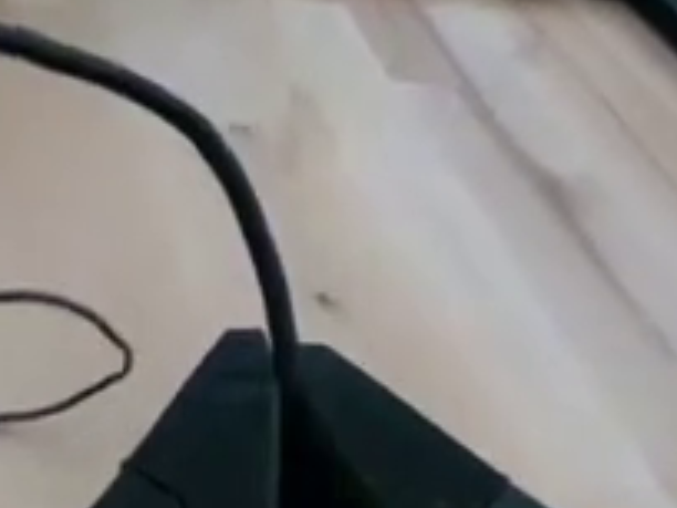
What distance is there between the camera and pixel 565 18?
2.123ft

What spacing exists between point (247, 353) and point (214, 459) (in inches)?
0.98

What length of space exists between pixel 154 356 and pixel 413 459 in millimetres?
253

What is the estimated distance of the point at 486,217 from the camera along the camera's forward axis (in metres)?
0.453

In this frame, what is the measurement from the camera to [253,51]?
0.484 m

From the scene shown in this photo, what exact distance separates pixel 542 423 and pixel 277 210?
4.67 inches

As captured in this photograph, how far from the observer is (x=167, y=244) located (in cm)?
36.5

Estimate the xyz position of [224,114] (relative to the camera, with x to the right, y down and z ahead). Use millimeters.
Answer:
(-48, -57, 436)

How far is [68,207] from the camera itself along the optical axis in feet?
1.176

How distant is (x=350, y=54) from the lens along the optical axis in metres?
0.516

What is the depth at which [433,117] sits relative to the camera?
50.0 centimetres

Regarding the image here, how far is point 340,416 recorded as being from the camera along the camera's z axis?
87 mm

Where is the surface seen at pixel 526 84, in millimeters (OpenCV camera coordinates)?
(92, -86, 559)

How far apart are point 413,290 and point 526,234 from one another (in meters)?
0.078

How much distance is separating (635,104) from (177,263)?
32.1cm

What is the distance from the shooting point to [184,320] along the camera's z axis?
34.1cm

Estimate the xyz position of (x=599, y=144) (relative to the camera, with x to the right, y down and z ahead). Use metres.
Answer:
(0.123, -0.054, 0.540)
